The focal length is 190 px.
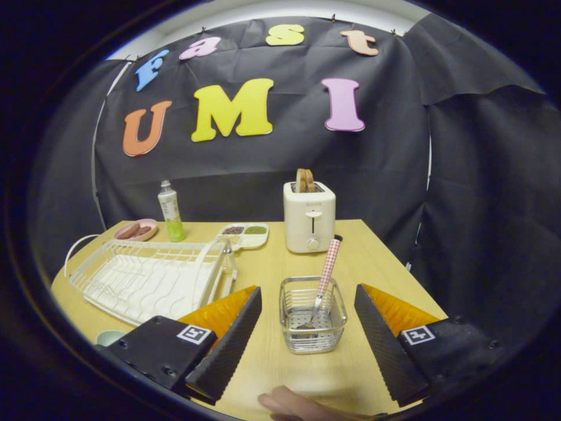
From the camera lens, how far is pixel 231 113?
0.650 meters

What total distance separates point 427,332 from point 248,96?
864 mm

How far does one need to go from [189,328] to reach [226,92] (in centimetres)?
86.5

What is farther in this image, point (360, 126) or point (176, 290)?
point (360, 126)

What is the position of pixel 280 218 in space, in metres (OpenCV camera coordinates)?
(-0.002, 0.039, 0.772)

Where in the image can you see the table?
(376, 263)

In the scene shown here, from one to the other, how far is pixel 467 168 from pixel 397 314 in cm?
76.1

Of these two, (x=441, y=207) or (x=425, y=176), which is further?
(x=425, y=176)

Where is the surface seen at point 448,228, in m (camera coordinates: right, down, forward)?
(0.707, 0.084, 0.560)

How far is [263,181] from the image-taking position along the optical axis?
2.390ft

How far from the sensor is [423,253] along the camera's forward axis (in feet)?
2.380

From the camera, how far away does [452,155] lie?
19.53 inches

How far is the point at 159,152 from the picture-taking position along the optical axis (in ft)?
2.254

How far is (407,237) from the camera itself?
793 mm

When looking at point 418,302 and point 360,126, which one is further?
point 360,126

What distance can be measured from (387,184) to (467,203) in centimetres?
37.6

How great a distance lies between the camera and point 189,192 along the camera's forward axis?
0.745 m

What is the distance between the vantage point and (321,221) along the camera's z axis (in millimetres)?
429
